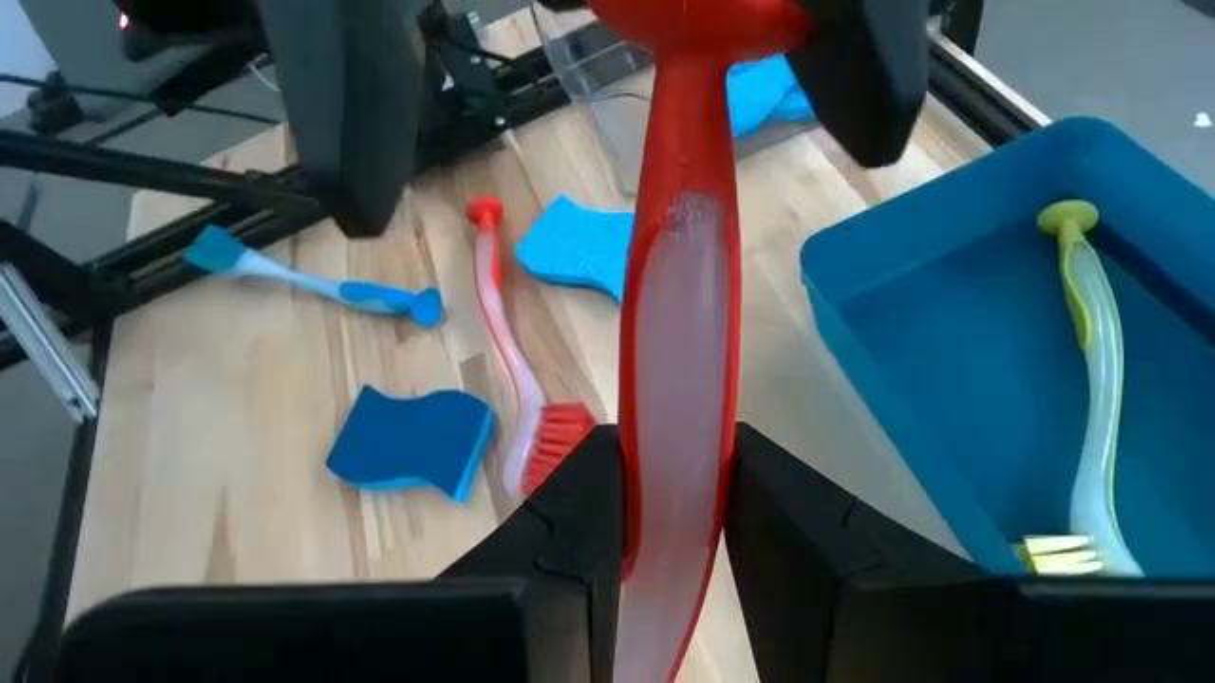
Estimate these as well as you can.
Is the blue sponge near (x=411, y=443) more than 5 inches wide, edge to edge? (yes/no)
No
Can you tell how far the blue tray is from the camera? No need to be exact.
Approximately 15 inches
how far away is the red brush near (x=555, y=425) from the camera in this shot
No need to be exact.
Approximately 15 inches
